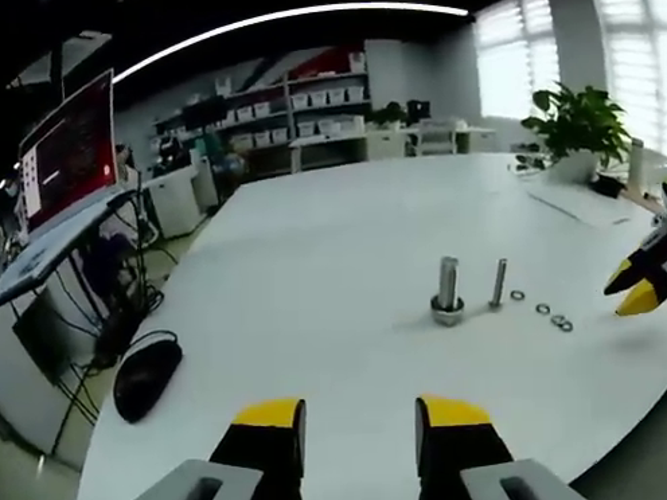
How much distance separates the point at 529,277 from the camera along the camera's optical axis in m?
0.304

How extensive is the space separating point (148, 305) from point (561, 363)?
549mm

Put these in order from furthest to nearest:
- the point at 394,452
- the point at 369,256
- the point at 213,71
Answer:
the point at 213,71 > the point at 369,256 > the point at 394,452

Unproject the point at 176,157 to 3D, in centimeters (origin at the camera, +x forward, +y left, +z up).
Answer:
(398.3, 256.8, 154.2)

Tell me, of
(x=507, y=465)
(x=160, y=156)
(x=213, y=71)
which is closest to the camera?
(x=507, y=465)

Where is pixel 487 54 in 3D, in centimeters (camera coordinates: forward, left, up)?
(304.3, -219.0, 301.0)

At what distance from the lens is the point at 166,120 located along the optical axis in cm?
460.7

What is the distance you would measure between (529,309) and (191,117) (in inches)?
167.50

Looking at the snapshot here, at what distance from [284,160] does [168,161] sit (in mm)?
2095

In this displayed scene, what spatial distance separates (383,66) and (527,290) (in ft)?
18.334

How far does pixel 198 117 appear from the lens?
3342 mm

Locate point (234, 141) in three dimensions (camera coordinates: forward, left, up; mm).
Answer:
(4780, 1837, 2013)

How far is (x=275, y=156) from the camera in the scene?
16.424 ft

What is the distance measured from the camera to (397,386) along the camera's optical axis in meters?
0.211

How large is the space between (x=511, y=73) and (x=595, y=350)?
161.78 inches

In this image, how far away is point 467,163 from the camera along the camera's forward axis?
3.129ft

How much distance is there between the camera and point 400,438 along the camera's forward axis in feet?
0.549

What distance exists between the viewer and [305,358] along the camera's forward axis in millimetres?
258

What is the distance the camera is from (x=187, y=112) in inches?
129.16

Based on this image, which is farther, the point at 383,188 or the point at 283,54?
the point at 283,54

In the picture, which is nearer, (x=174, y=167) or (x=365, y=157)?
(x=365, y=157)

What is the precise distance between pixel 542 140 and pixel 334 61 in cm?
508.1
